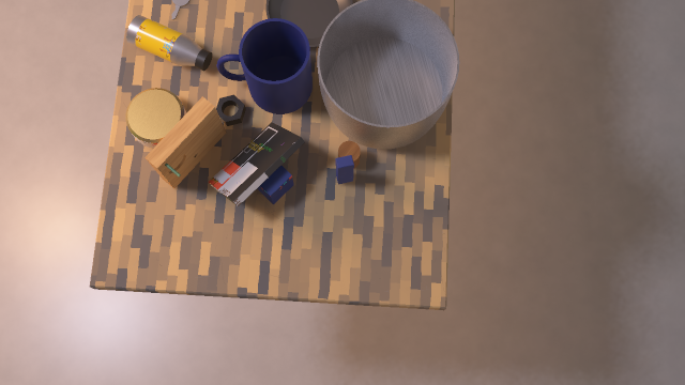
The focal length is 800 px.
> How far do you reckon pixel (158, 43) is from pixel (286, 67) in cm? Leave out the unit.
19.1
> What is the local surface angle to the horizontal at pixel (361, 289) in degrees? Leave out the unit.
0
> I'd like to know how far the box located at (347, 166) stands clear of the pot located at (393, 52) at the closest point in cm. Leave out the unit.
3.7
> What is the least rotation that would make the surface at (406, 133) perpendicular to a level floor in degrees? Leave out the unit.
1
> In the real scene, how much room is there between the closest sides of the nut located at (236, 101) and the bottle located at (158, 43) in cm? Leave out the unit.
5.1
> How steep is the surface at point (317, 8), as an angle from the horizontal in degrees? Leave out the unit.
0
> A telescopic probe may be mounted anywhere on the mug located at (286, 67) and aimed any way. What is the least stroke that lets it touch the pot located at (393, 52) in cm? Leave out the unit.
1.1
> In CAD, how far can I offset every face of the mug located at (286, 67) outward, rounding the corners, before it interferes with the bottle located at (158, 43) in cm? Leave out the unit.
3.6
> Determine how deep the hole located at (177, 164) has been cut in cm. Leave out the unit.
0.4
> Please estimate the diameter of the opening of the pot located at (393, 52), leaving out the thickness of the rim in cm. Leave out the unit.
18.8
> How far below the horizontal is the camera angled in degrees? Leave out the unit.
76
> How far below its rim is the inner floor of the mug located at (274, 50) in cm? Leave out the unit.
11.5
